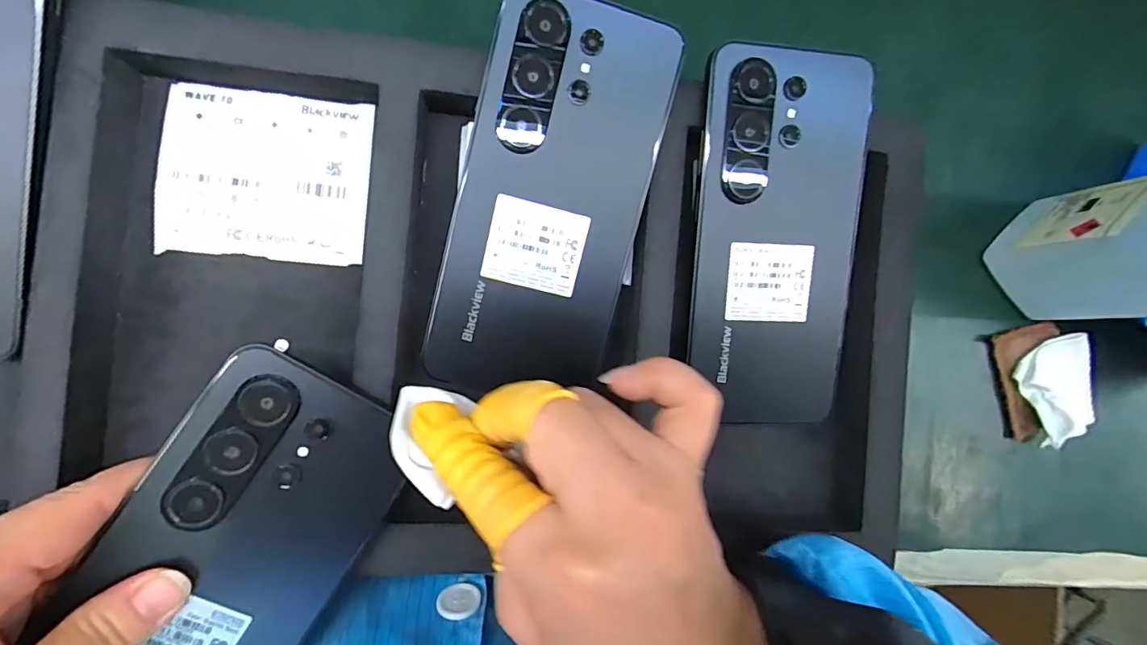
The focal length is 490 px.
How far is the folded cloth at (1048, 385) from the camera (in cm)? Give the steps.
Opposite edges: (1042, 322), (1042, 446)
Actual span parallel to the image plane ≈ 7.1 cm
Span in the image = 446 − 322 = 124 px
Depth = focal length × actual span / span in the image = 490 × 7.1 / 124 = 28.1 cm
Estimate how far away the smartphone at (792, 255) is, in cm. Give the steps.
Opposite edges: (795, 49), (761, 422)
Actual span parallel to the image plane ≈ 17.3 cm
Span in the image = √((795 − 761)² + (422 − 49)²) = 375 px
Depth = focal length × actual span / span in the image = 490 × 17.3 / 375 = 22.6 cm
